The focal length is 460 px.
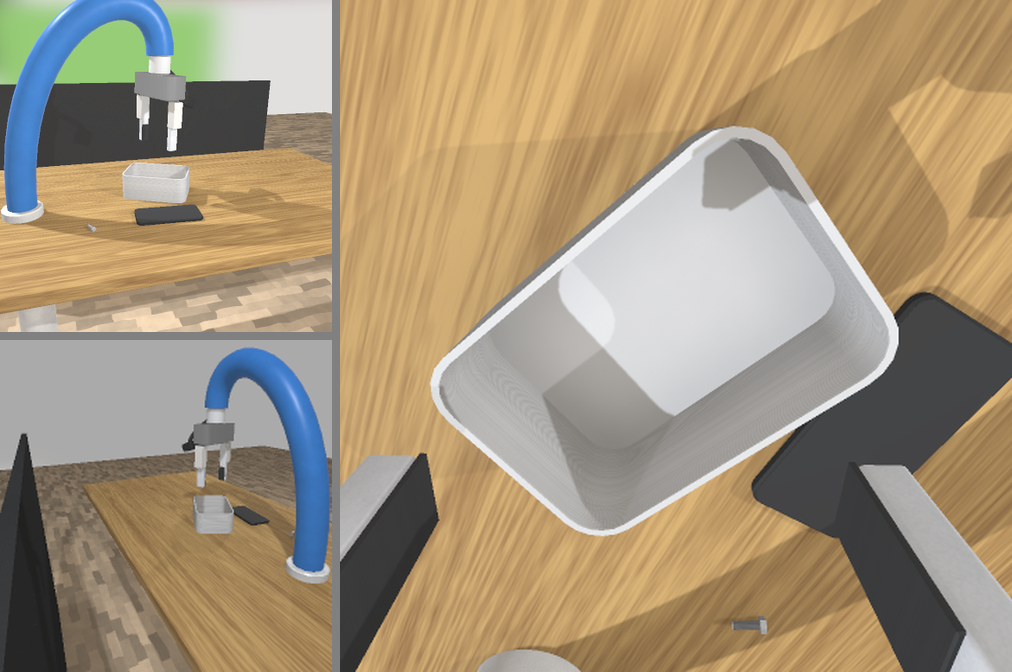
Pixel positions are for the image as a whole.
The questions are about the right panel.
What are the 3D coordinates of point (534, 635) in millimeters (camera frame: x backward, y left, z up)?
(-340, 105, -224)

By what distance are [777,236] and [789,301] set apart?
1.35 inches

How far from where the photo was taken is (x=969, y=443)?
10.88 inches

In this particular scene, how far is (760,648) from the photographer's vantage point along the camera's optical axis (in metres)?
0.348

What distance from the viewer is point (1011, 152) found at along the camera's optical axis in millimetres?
213

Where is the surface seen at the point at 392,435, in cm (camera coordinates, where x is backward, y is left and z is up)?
(-26.6, 16.9, -5.8)

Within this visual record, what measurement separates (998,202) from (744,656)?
342mm

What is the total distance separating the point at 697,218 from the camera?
21.8 centimetres

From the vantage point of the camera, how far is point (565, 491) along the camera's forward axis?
22.0cm

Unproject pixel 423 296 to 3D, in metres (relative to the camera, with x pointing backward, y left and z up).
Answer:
(-0.232, 0.131, 0.021)

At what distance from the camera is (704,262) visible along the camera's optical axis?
0.742 ft

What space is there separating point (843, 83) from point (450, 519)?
0.327 metres

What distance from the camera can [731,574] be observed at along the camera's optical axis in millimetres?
317

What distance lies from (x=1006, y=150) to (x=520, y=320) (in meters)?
0.238

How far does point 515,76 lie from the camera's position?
0.194 meters

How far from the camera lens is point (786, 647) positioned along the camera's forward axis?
348 mm
